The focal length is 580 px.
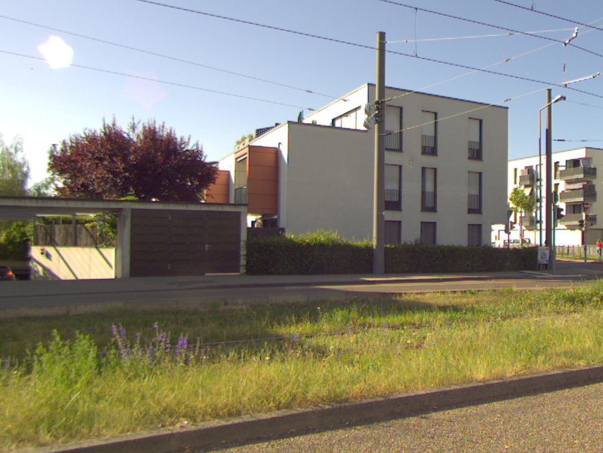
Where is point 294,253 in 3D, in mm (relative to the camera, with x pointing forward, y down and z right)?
(23210, 1029, -226)

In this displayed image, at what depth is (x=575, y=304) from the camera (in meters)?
11.8

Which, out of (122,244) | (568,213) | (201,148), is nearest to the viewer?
(122,244)

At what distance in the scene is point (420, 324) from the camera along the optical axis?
31.0 feet

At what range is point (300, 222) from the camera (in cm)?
2758

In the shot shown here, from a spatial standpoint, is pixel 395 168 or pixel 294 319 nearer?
pixel 294 319

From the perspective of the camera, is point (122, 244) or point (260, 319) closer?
point (260, 319)

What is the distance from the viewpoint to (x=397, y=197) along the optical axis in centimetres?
2974

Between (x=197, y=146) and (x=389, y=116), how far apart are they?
9.71 m

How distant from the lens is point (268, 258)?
22.8 meters

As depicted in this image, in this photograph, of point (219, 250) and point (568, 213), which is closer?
point (219, 250)

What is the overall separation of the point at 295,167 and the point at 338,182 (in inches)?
90.6

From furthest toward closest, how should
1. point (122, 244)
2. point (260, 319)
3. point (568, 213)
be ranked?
point (568, 213), point (122, 244), point (260, 319)

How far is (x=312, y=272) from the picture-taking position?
22.2m

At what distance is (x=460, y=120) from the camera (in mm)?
31305

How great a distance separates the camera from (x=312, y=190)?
91.1ft

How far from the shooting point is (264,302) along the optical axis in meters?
12.8

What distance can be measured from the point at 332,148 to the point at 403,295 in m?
15.6

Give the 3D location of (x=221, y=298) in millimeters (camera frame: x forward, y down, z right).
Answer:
(13115, 1520, -1706)

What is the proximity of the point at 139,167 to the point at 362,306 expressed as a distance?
18.0 meters

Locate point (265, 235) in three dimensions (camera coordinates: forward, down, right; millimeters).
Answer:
(22925, 345, -1335)

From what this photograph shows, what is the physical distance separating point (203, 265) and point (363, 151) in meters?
10.6

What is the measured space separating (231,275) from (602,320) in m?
13.9
